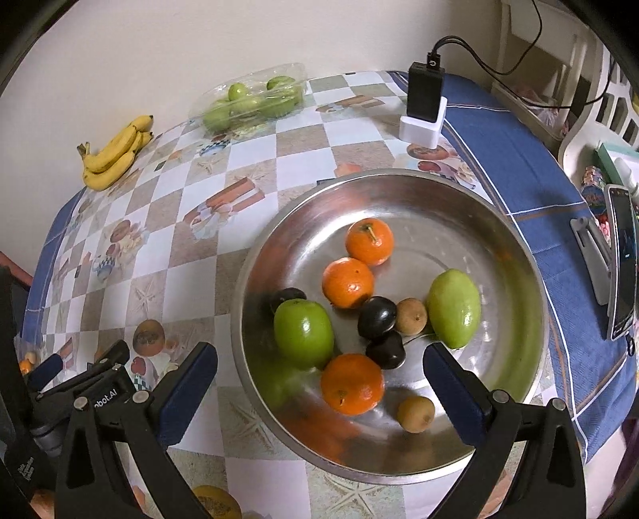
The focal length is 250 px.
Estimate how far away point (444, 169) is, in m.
0.225
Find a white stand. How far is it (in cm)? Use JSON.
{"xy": [420, 132], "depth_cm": 23.2}
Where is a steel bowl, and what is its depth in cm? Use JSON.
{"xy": [442, 226], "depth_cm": 19.3}
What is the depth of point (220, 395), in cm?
16.9
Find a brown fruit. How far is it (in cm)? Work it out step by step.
Pixel: (411, 319)
Opposite edges: (410, 335), (413, 297)
Span in pixels = √((413 - 410)² + (335 - 297)²) = 38 px
True span ≈ 2.5 cm
Depth = focal length × true span / span in pixels = 250 × 2.5 / 38 = 16.4 cm
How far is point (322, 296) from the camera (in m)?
0.190
